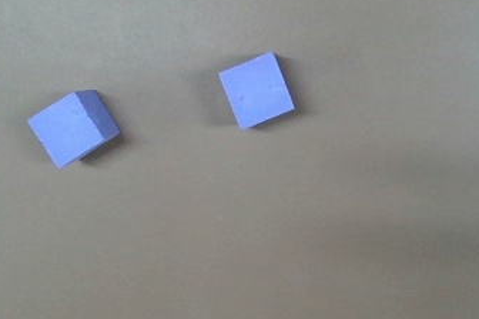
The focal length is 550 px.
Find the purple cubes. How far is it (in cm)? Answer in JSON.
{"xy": [257, 90], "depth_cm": 55.6}
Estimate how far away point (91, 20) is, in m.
0.608
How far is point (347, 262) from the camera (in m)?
0.642
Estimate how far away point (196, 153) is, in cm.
62.7
